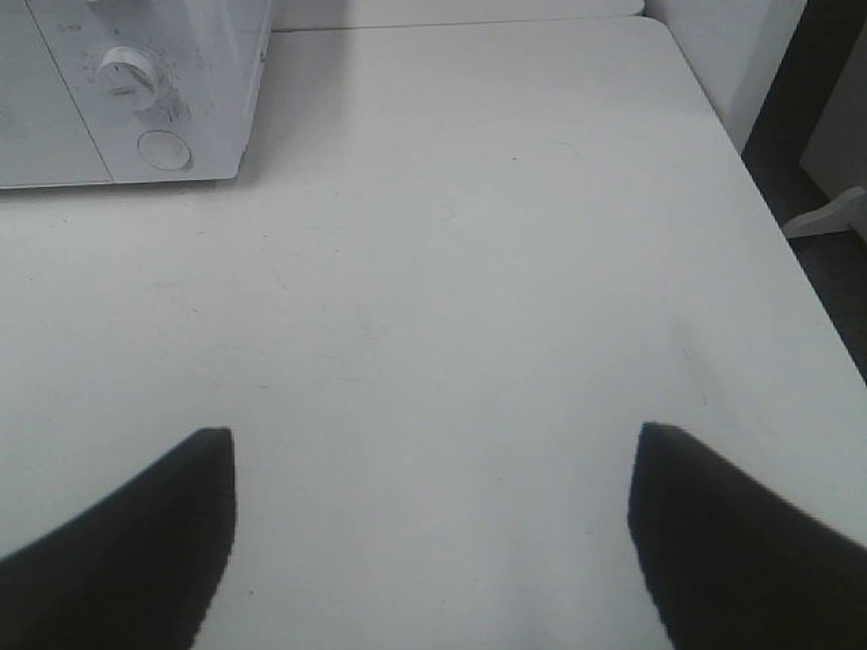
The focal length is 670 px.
Using clock directions with 12 straight ahead, is the smooth white round plastic knob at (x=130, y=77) nearer 3 o'clock or 9 o'clock for someone in front of the camera facing it? Format: JSON
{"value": "3 o'clock"}
If this photo were printed mirror-reversed across a two-page spread, which page would the smooth white round plastic knob be on, right or left? Format: JSON
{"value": "right"}
